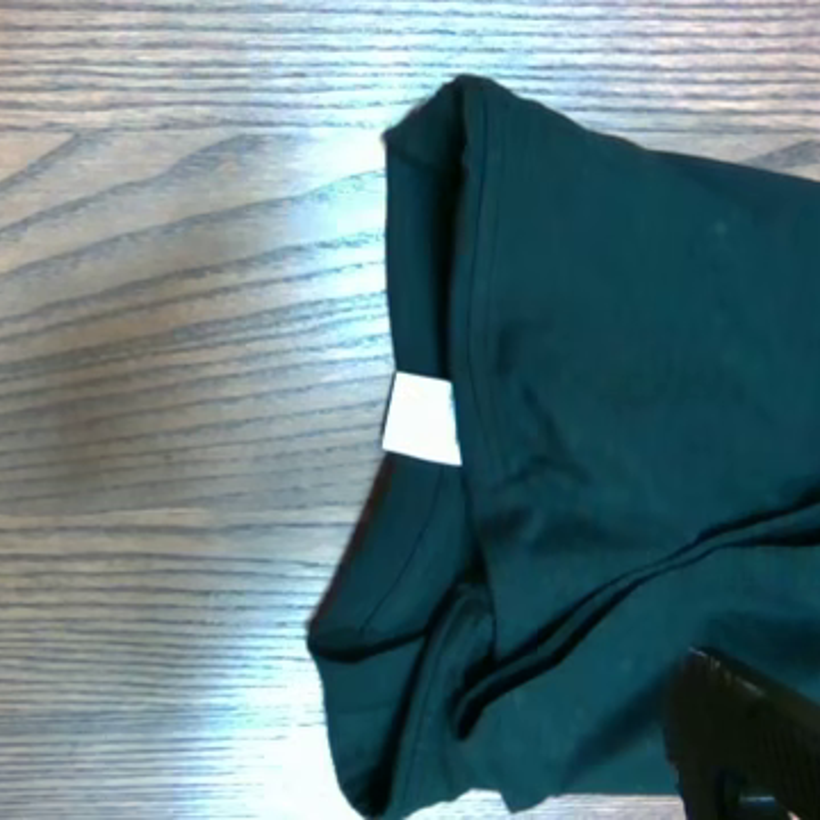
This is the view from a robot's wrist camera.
Edge to edge, the white label spans 2.1 cm.
